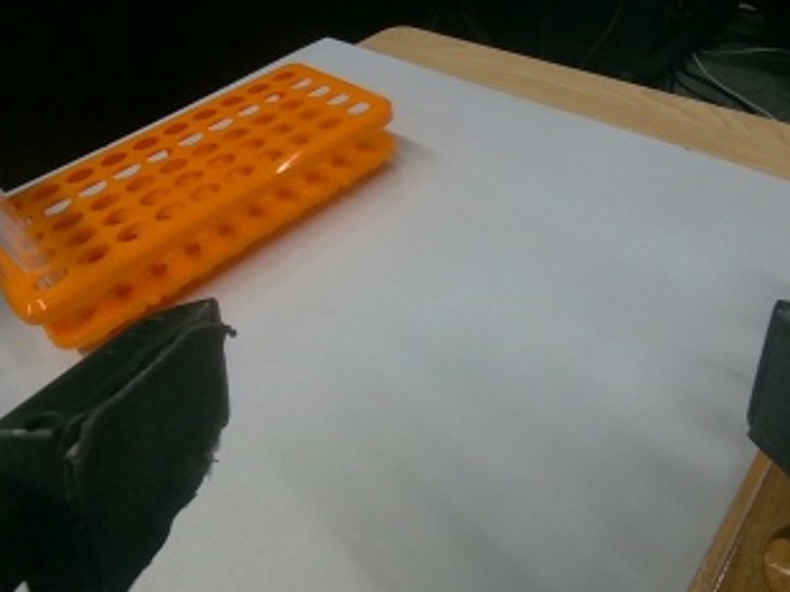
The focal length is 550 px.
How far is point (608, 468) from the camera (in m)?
0.221
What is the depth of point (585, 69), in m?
1.505
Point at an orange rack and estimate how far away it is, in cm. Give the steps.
Location: (148, 212)
Edge pixels: (5, 298), (359, 88)
Apparent span = √((359 − 5)² + (298 − 88)²) = 412 px
Real span ≈ 24.0 cm
Depth = focal length × real span / apparent span = 550 × 24.0 / 412 = 32.0 cm
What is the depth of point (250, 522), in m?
0.226
